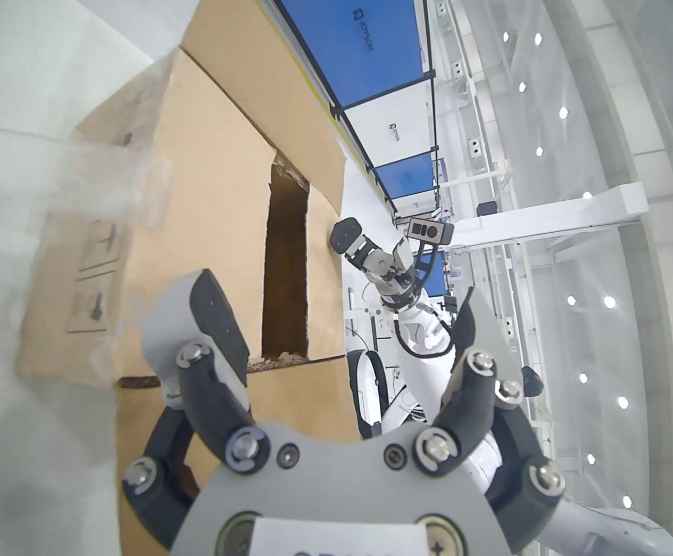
Input: is the surface at <251, 133> closer than 9.7 cm to the camera
Format: JSON
Output: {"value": false}
Input: What distance is the surface at <413, 15> from the camera at (centimetres)? Format: JSON
Output: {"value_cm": 186.7}
Input: How far away from the viewer does the surface at <249, 252> sit (centimetres)? Format: JSON
Output: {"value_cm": 22.3}
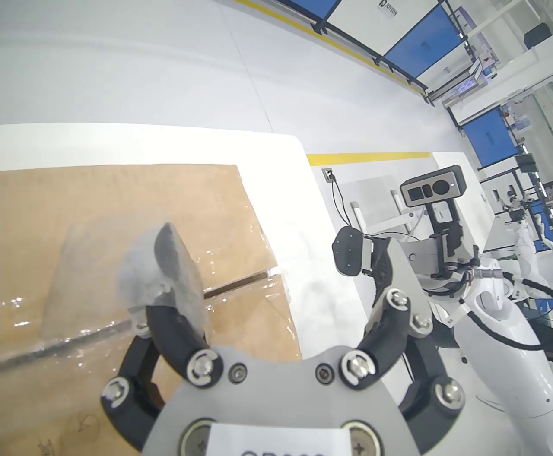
Input: is the surface at <407, 49> closer than 600 cm to the camera
Format: JSON
Output: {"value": true}
Input: What distance is the surface at <504, 142> from the camera at (centimetres)? Format: JSON
Output: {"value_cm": 423.4}
Input: How far away from the viewer does the surface at <57, 233> sit (centimetres)? Format: JSON
Output: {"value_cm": 12.6}
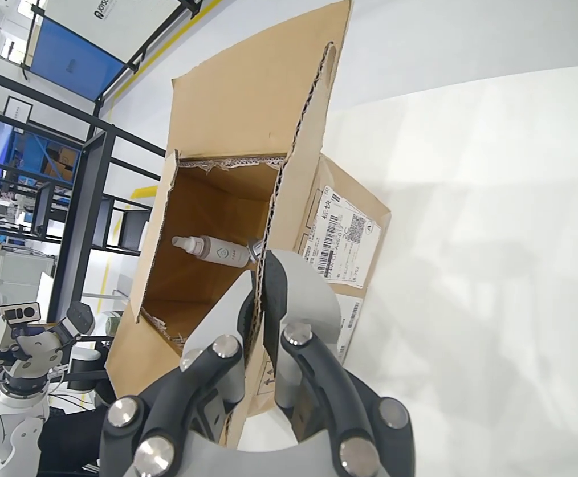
Input: is the surface at <175, 406> closer than 3 cm to the camera
Format: JSON
Output: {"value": false}
Input: What distance is the surface at <187, 381> from the camera at (centimetres)? Format: JSON
Output: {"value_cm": 6.8}
Input: How far away from the viewer does the surface at <296, 282> sit (centimetres)? Format: JSON
Output: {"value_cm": 9.3}
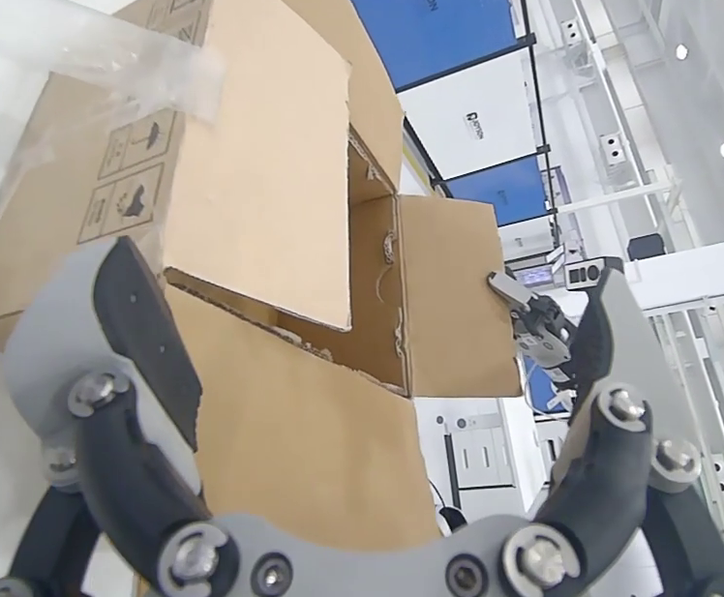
Input: is the surface at <48, 384> closer than 3 cm to the camera
Format: JSON
Output: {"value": false}
Input: What distance is the surface at <671, 514> from the camera at (centimetres)? Format: JSON
Output: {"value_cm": 7.6}
Input: How far away from the viewer does the surface at <365, 184> sit (centimetres)? Format: JSON
Output: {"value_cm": 50.3}
